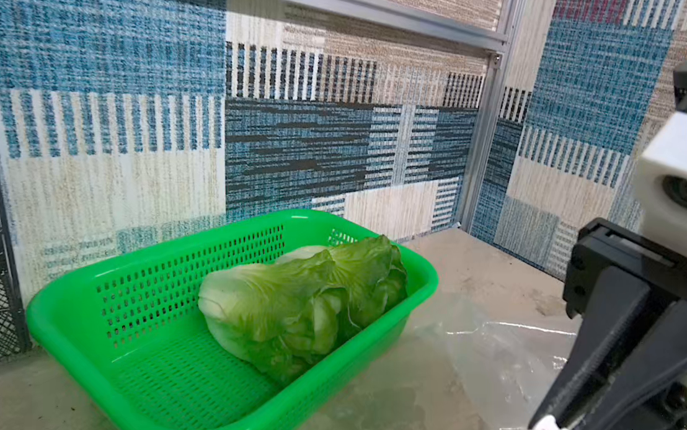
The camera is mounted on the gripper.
**Question:** If you measured straight from pixel (x=64, y=164) to pixel (x=67, y=79) with a ruler, what would you get? Tell me briefly.
**Answer:** Around 0.077 metres, point to point.

**Question:** Of the two, pixel (x=64, y=164) and pixel (x=61, y=332), which is closest to the camera? Tell me briefly.
**Answer:** Pixel (x=61, y=332).

**Question:** Give an estimate of the distance between pixel (x=243, y=120) and pixel (x=61, y=332). Tell me briefly.
**Answer:** Around 0.295 metres, point to point.

**Question:** camera to pixel (x=239, y=355) distance pls
Tell me briefly.
**Answer:** 0.463 metres or so.

**Question:** How far back from the lens is pixel (x=167, y=76)? Tell me briefly.
**Answer:** Looks like 0.491 metres.

